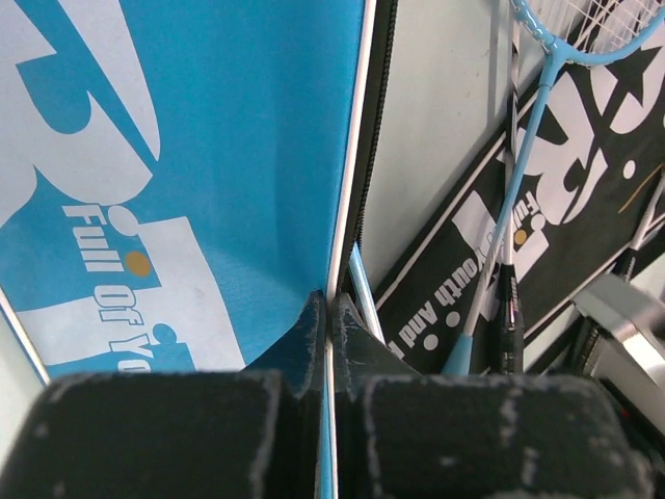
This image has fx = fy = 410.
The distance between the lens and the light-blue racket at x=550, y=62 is 28.0 cm.
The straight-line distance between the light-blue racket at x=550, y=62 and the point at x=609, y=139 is 10.6 cm.
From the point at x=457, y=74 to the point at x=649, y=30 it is 16.8 cm.
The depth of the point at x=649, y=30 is 30.7 cm.
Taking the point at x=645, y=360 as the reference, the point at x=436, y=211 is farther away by 10.8 cm.
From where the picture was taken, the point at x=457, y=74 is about 27.1 cm away.
